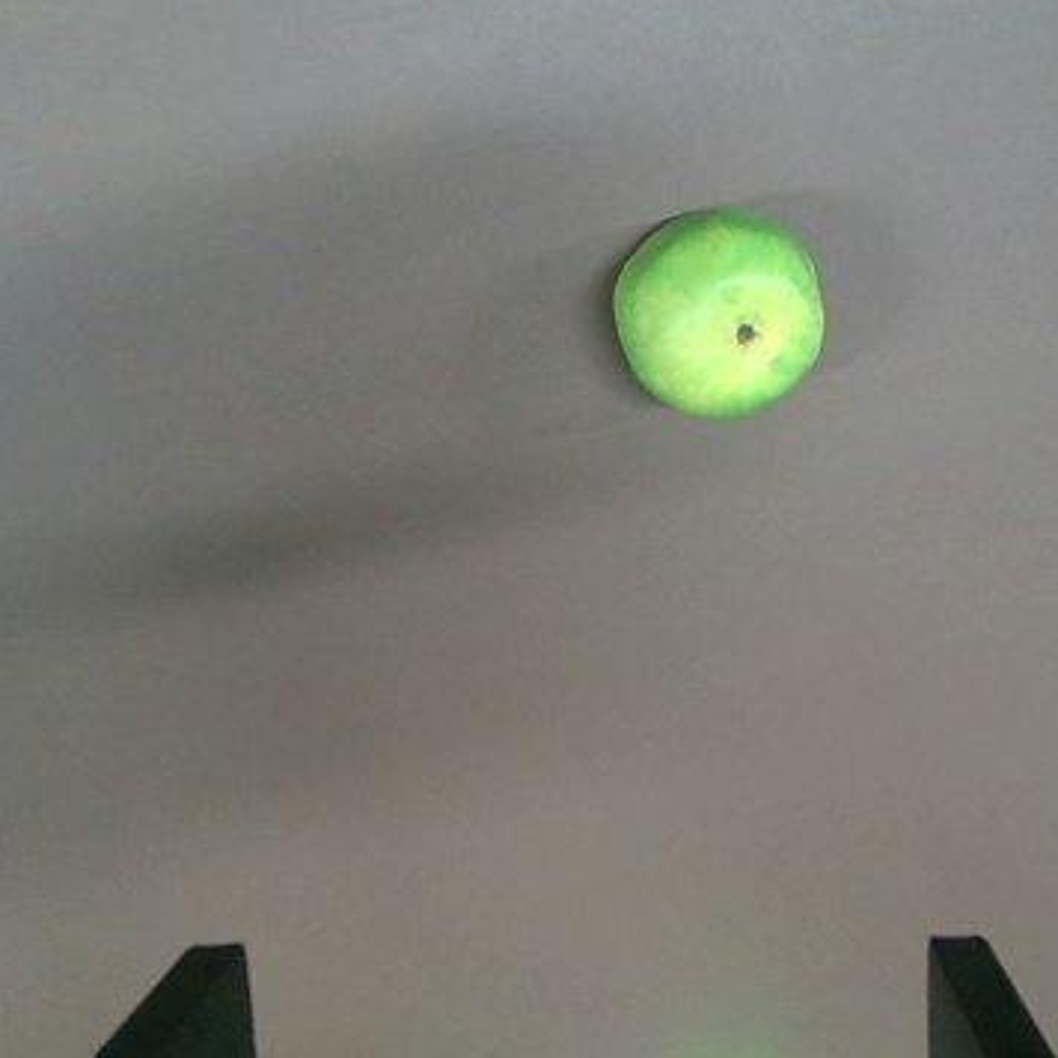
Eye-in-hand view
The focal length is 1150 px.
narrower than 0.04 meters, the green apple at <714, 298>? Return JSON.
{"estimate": false}
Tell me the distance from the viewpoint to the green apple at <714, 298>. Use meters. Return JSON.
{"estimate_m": 0.42}
